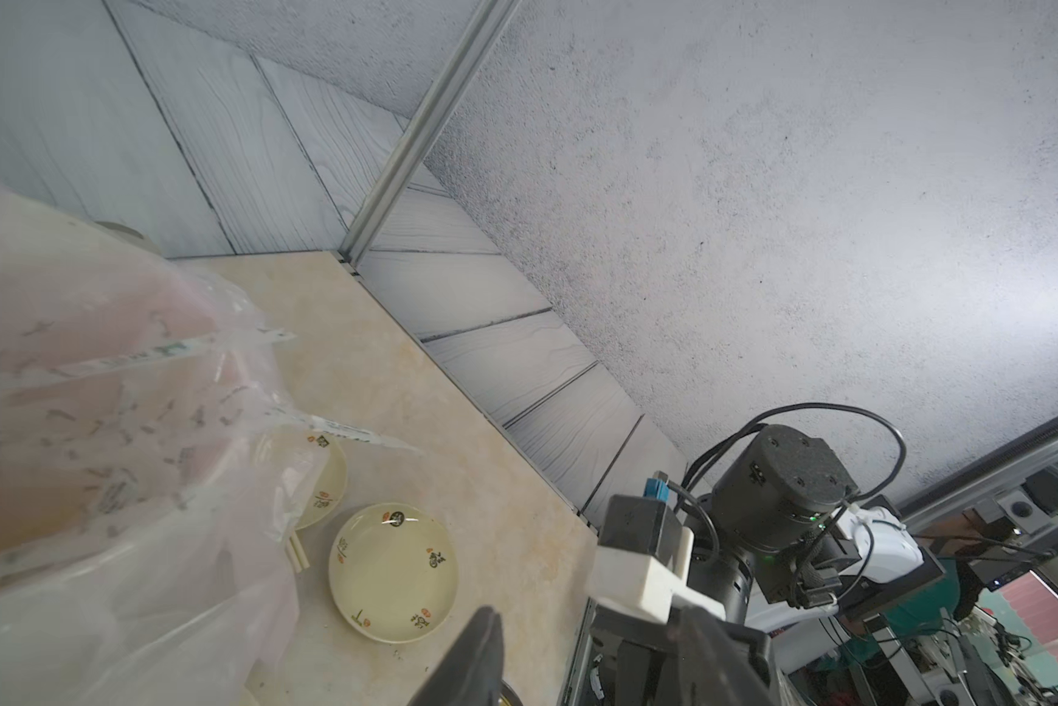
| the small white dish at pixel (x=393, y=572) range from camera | 460 millimeters |
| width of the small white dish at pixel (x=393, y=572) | 144 millimeters |
